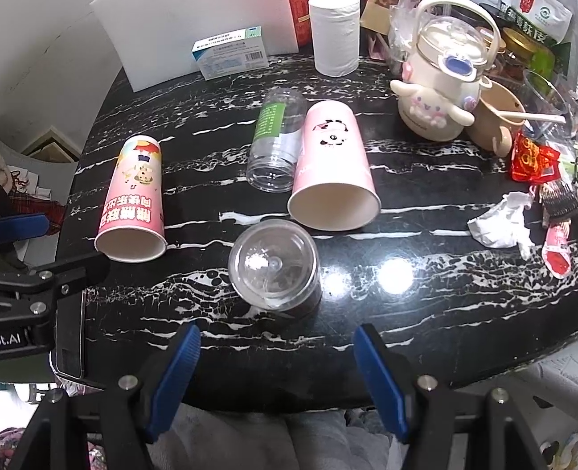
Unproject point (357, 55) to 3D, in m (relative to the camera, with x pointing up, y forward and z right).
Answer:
(0.292, 0.366, 0.114)

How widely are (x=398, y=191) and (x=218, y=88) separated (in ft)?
1.12

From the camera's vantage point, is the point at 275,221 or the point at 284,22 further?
the point at 284,22

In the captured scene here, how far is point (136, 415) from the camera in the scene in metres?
0.06

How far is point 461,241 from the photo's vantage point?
0.28 m

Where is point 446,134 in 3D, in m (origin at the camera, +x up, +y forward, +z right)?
(0.130, 0.291, 0.201)

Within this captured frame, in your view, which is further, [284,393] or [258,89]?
[258,89]

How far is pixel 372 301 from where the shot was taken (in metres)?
0.27

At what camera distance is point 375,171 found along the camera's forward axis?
32.0cm

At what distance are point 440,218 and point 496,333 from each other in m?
0.15

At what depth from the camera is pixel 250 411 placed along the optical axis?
0.25 metres

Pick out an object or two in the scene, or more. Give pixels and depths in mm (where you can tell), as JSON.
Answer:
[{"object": "pink panda paper cup", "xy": [334, 173], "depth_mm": 228}, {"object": "medicine box", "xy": [231, 53], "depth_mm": 381}, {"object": "white board", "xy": [198, 22]}, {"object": "crumpled tissue", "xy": [499, 222], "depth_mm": 245}, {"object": "pink printed paper cup", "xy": [133, 204], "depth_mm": 264}, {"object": "white paper roll", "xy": [334, 35], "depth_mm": 315}]

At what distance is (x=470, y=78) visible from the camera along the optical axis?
19.5cm

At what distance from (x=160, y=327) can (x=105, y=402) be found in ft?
0.85

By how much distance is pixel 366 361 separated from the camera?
9.8 centimetres

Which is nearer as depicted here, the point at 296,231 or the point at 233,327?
the point at 296,231

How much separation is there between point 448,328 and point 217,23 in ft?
1.85

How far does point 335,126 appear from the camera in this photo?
264mm
